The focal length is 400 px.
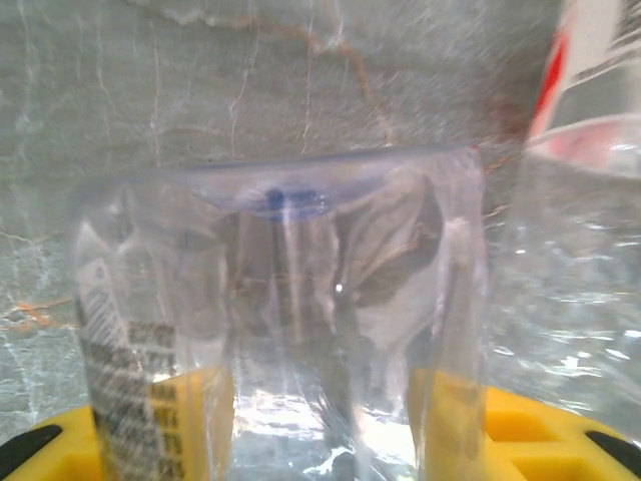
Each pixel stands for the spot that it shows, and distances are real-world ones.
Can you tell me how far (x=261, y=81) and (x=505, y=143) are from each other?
83 millimetres

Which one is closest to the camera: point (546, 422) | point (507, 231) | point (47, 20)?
point (546, 422)

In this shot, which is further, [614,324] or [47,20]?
[614,324]

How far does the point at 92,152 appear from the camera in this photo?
11.5 cm

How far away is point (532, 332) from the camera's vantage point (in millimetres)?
140

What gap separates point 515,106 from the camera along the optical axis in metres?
0.132

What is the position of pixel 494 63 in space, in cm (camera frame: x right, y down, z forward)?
(5.9, -5.9, 12.9)

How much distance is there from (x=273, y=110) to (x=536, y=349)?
0.123m

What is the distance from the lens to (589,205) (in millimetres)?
138

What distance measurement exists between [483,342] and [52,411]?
0.142 meters

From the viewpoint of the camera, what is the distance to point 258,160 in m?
0.122

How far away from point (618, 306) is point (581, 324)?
1.6 centimetres

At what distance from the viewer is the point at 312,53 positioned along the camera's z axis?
0.121m

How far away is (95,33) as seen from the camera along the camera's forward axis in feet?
0.369

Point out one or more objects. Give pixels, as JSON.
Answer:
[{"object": "clear plastic bottle", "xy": [280, 301]}]

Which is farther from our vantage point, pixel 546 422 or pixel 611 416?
pixel 611 416

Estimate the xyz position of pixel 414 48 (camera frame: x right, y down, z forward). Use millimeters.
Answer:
(31, -62, 125)

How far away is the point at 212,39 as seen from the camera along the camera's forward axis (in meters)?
0.117
